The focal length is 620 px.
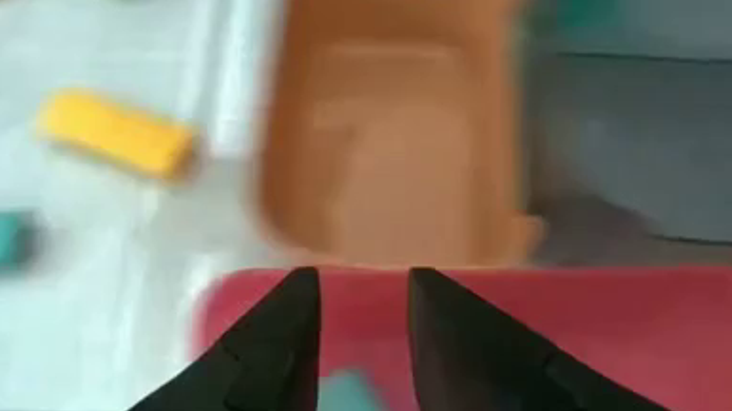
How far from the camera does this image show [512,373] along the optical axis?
70mm

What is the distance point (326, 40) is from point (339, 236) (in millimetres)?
104

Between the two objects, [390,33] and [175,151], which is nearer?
[175,151]

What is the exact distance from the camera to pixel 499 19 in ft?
0.958

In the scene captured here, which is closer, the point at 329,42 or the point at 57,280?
the point at 57,280

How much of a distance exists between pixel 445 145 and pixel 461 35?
59 mm

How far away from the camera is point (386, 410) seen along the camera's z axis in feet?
0.810

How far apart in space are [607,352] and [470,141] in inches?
4.28

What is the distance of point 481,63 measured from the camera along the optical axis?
1.024ft

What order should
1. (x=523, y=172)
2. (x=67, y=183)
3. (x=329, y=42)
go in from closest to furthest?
1. (x=523, y=172)
2. (x=67, y=183)
3. (x=329, y=42)

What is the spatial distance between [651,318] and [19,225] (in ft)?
0.859

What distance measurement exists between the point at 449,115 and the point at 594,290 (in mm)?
121

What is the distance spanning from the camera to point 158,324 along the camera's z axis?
10.16 inches

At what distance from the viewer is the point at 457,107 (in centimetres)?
31.0

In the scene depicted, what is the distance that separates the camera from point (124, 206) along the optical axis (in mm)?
282

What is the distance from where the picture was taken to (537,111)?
1.022ft

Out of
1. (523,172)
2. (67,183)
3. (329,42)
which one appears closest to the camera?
(523,172)

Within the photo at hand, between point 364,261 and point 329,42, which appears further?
point 329,42

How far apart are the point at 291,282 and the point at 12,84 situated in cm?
28.9

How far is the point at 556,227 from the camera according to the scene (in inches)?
9.37

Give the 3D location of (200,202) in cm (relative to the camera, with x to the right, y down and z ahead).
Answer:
(-7.9, -0.1, 28.5)

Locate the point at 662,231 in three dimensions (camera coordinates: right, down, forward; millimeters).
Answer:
(129, 11, 287)

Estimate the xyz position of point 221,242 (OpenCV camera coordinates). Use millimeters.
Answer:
(-66, 17, 276)
